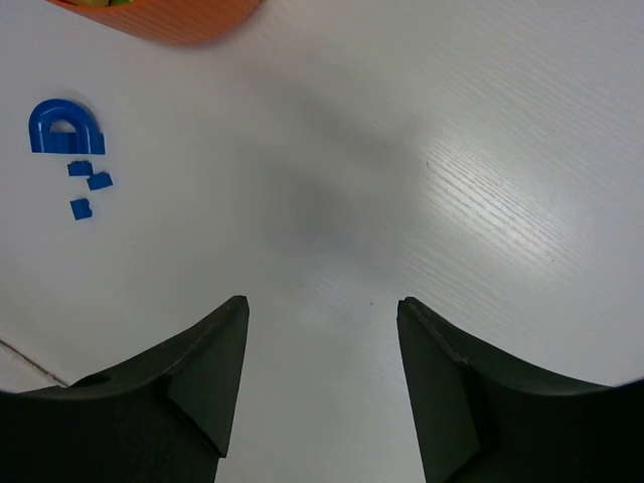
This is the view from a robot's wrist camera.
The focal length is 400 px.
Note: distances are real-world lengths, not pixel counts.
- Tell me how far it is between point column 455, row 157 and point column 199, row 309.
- about 22.7 centimetres
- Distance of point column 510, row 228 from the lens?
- about 26.7 centimetres
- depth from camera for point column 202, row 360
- about 9.5 centimetres
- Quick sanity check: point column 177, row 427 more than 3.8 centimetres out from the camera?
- yes
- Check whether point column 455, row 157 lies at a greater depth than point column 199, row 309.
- no
